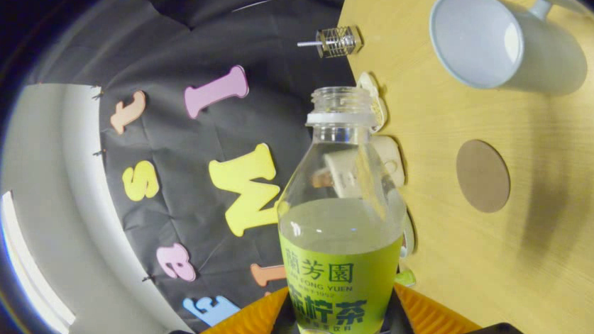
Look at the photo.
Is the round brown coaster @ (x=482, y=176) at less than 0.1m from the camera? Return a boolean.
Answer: False
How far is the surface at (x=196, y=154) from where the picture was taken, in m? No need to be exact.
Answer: Looks like 0.92m.
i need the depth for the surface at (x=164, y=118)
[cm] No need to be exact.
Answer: Roughly 93cm from the viewpoint.
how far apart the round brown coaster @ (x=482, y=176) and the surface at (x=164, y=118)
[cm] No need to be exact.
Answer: I'd say 117cm.
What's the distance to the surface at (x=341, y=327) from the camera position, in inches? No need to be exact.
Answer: It's 4in away.
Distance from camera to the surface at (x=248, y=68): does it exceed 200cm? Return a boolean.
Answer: False
